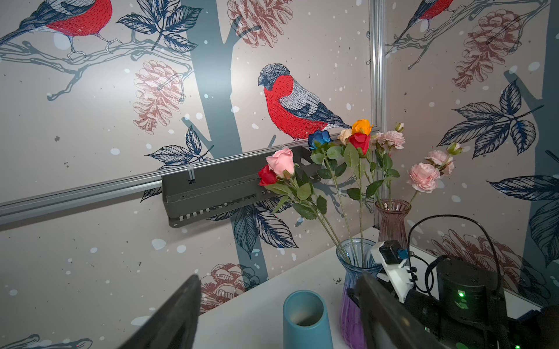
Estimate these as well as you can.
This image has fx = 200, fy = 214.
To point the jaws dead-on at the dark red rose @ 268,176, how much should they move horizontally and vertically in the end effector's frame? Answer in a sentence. To center the dark red rose @ 268,176 on the tool axis, the gripper moves 0.6 inches left and 4.4 inches down.
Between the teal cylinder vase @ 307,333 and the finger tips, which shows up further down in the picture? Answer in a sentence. The teal cylinder vase @ 307,333 is further down in the picture.
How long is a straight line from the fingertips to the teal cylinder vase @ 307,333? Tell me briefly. About 10.5 inches from the teal cylinder vase @ 307,333.
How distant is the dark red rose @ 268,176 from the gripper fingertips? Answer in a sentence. The gap is 12.9 inches.
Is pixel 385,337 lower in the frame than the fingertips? Yes.
